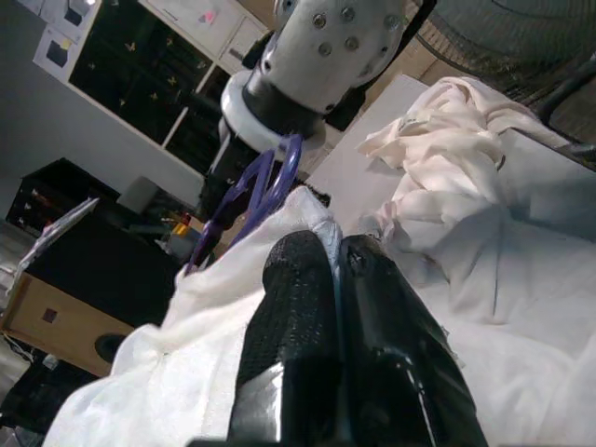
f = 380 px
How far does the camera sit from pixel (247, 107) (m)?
~0.214 meters
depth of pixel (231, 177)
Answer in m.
~0.245 meters
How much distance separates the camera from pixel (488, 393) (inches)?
~6.1 inches
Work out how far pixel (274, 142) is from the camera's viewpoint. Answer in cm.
~21.2 centimeters
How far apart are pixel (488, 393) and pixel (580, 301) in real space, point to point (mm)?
~55 millimeters
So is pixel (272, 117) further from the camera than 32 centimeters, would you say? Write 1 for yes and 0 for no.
0
